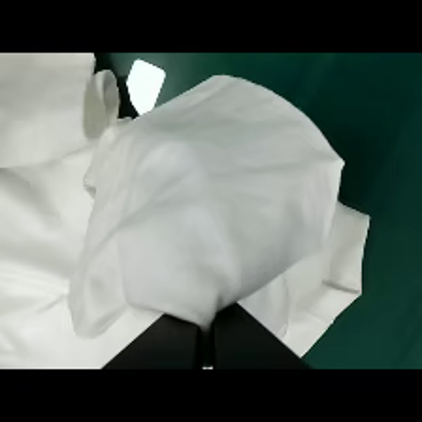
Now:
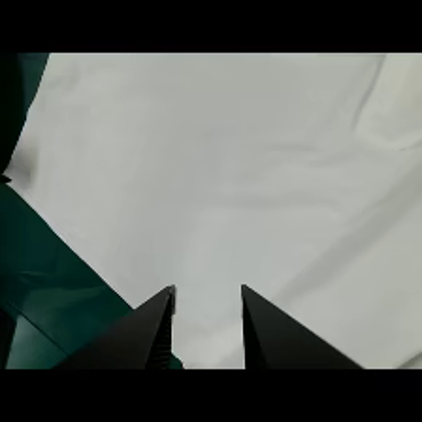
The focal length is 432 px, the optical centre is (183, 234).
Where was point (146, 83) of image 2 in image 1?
out of view
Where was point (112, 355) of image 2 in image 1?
on the gripper
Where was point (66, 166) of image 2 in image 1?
out of view
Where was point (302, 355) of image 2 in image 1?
on the gripper
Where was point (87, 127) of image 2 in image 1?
out of view
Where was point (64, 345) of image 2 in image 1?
out of view
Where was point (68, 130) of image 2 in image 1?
out of view
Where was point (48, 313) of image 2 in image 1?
out of view
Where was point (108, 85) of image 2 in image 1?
out of view
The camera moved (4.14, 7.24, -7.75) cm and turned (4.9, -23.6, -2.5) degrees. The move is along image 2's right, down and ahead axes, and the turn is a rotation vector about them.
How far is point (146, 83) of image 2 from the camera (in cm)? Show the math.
Same point in image 1: out of view, so can't triangulate
Estimated depth ≈ 49.1 cm
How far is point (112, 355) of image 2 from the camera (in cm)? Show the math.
Same point in image 1: it moves with the camera, so can't triangulate
Estimated depth ≈ 10.9 cm
